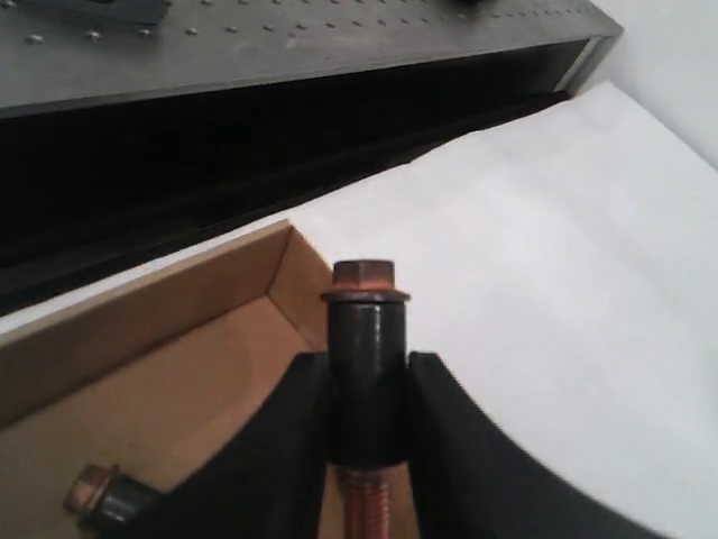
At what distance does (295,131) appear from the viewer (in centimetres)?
35.9

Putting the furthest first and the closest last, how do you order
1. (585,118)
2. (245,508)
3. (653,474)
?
1. (585,118)
2. (653,474)
3. (245,508)

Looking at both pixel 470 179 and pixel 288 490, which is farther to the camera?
pixel 470 179

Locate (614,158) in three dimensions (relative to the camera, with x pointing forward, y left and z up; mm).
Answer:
(550, -250, 85)

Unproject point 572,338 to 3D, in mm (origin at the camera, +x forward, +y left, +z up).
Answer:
(355, -135, -59)

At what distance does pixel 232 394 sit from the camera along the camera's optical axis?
24.2cm

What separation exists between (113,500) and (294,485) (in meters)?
0.157

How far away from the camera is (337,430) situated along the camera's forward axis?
0.357ft

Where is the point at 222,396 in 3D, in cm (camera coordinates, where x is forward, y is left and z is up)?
(24.0, 5.9, -6.5)

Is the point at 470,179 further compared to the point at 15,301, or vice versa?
the point at 470,179

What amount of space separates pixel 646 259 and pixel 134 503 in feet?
1.332

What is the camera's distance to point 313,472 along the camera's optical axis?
0.093 metres

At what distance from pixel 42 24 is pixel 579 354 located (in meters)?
0.350

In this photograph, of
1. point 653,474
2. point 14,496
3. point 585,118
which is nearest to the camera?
point 14,496

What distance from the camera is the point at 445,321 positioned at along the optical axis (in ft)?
1.059

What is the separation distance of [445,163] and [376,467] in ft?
1.153

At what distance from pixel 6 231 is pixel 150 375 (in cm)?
9.5

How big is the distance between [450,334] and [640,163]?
362mm

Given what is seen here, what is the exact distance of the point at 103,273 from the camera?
254 mm

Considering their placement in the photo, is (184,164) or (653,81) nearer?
(184,164)

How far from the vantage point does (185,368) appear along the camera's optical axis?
0.794 feet

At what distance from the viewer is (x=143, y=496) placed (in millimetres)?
202

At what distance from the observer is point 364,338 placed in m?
0.110
